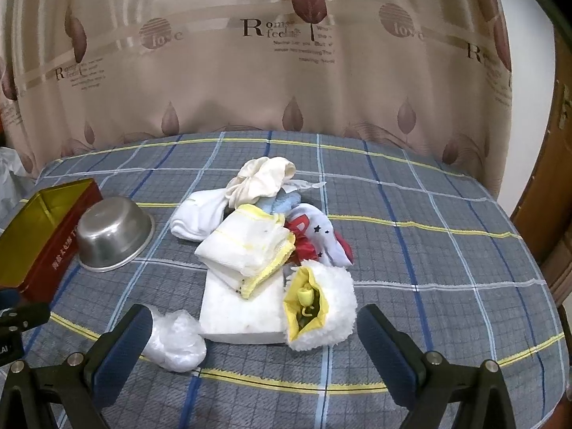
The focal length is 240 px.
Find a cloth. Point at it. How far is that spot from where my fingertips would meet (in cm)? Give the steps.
Where the fingertips would meet: pixel (257, 302), depth ≈ 12.9 cm
Cloth: pixel (197, 216), depth ≈ 28.8 cm
Ahead = object depth − fingertip depth = 28.8 − 12.9 = 15.9 cm
Right of the fingertips ≈ -7.0 cm
Down from the fingertips ≈ -6.0 cm
Distance = √(ahead² + right² + down²) = √(15.9² + (-7.0)² + (-6.0)²) = 18.4 cm
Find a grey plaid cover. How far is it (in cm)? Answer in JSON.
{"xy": [441, 259], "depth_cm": 25.2}
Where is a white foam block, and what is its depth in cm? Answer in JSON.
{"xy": [228, 317], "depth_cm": 18.8}
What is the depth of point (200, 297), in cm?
23.4
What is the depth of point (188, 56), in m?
0.40
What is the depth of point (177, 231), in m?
0.28
